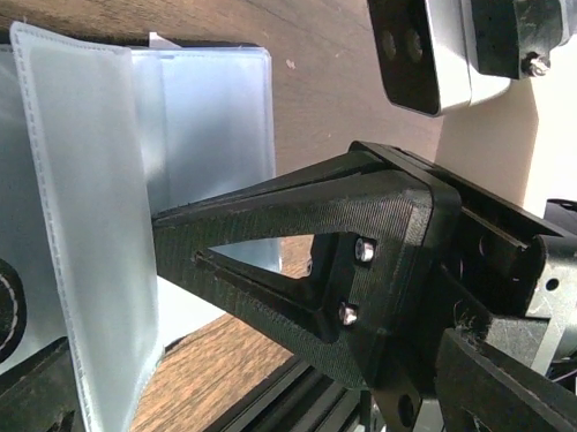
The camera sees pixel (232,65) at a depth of 16.2 centimeters.
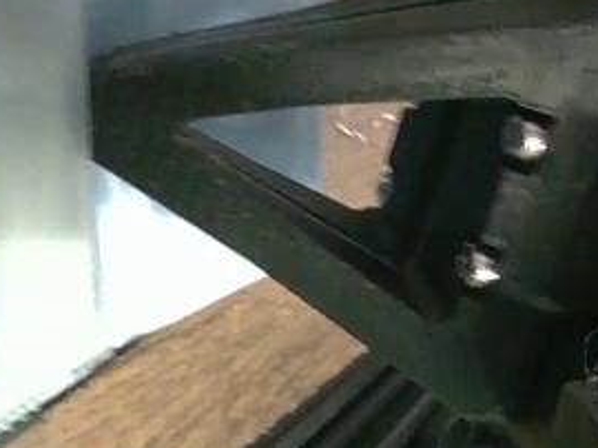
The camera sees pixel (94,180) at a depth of 13.6 centimeters.
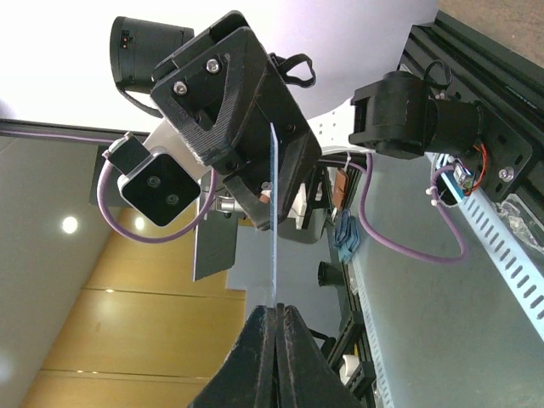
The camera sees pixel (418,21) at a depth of 59.3 centimeters.
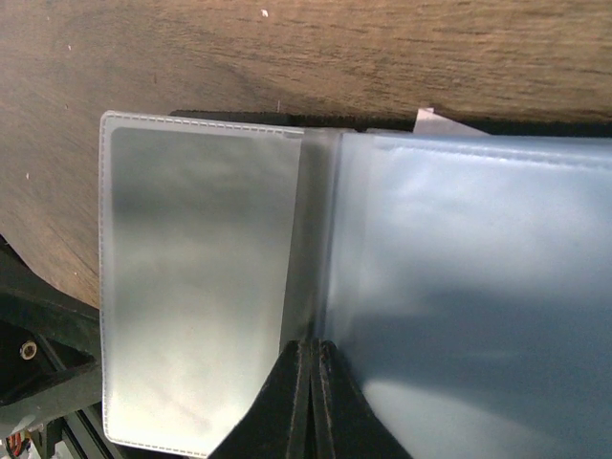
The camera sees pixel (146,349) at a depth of 11.0 centimeters.
